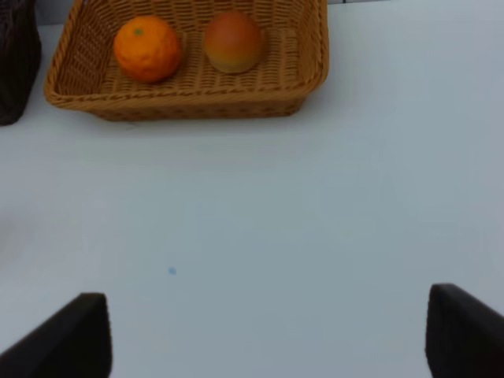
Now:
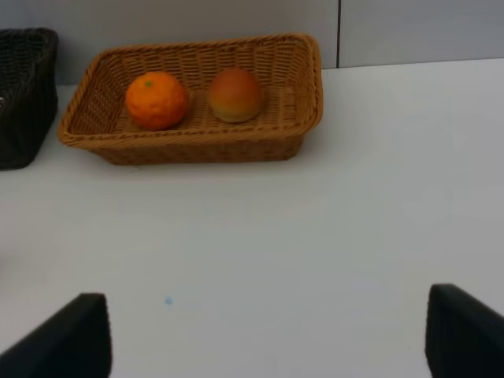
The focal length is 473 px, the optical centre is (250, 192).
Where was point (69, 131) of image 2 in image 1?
[56, 89]
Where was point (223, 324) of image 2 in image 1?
[226, 297]
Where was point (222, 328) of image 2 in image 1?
[226, 301]
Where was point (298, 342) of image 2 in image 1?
[301, 315]
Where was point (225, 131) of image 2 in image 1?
[224, 92]
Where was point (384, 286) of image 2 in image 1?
[388, 256]
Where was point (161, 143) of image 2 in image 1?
[155, 105]
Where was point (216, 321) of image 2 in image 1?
[220, 293]
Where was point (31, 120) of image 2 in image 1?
[15, 73]
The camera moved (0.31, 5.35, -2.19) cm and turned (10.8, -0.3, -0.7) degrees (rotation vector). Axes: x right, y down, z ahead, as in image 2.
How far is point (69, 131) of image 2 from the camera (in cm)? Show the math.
Same point in image 1: (56, 89)
Lens distortion: small
Corrected for the turn = (56, 89) rotated by (-10.8, 0.3, 0.7) degrees = (64, 178)
Parallax in y = 178 - 131 = 47 px
Pixels from centre = 178 - 192 = -14 px
Depth = (focal length * move down - pixels from centre * move ahead) / parallax = (473 * 5.35 - (-14) * (-2.19)) / 47 = (2530.55 - 30.66) / 47 = 2499.89 / 47 = 53.2 cm
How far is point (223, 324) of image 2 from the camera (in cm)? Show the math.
Same point in image 1: (226, 297)
Lens distortion: small
Corrected for the turn = (226, 297) rotated by (-10.8, 0.3, 0.7) degrees = (225, 396)
Parallax in y = 396 - 324 = 72 px
Pixels from centre = 396 - 192 = 204 px
Depth = (focal length * move down - pixels from centre * move ahead) / parallax = (473 * 5.35 - 204 * (-2.19)) / 72 = (2530.55 - (-446.76)) / 72 = 2977.31 / 72 = 41.4 cm
